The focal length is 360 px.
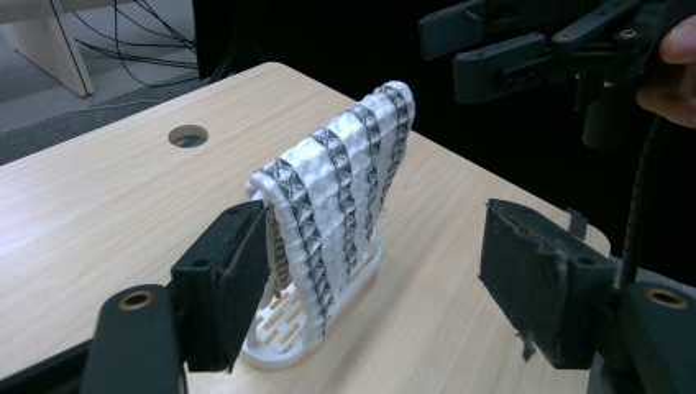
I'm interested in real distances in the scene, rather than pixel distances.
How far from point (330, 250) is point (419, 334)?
0.181 metres

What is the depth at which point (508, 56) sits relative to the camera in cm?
15.8

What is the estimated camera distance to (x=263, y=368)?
0.914 feet

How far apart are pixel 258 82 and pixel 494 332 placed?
19.24 inches

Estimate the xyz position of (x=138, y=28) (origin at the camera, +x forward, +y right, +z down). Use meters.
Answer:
(1.904, -1.130, -0.909)

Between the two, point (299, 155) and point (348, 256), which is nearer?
point (299, 155)

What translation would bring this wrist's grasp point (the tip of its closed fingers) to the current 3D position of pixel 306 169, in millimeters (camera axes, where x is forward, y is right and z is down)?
(53, -29, -20)

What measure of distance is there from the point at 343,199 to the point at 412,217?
24.5 centimetres

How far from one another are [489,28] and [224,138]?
0.358 metres

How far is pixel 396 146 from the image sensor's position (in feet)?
0.801

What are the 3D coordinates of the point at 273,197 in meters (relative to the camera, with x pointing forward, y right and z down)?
(0.154, -0.032, 0.000)

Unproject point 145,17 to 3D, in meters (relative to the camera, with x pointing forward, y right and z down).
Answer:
(1.995, -1.147, -1.018)

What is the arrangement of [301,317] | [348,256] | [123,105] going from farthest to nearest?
[123,105]
[301,317]
[348,256]

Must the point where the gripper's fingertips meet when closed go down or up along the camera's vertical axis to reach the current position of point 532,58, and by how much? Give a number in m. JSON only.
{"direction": "up", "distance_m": 0.070}

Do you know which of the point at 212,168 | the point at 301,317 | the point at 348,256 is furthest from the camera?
the point at 212,168

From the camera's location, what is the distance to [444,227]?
0.424m

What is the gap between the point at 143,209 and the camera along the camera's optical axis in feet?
1.216

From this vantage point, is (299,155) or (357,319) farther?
(357,319)

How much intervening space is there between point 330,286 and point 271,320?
121 millimetres

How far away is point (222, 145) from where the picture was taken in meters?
0.460

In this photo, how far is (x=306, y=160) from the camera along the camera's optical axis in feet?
0.550

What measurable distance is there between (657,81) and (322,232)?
0.199m

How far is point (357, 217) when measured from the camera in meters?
0.218

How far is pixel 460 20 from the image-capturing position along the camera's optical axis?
213 millimetres

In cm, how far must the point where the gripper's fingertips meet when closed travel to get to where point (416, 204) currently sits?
33.8

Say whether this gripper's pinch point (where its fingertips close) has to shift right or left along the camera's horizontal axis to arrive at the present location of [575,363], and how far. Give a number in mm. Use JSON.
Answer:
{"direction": "right", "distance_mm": 34}

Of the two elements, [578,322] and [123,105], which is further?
[123,105]
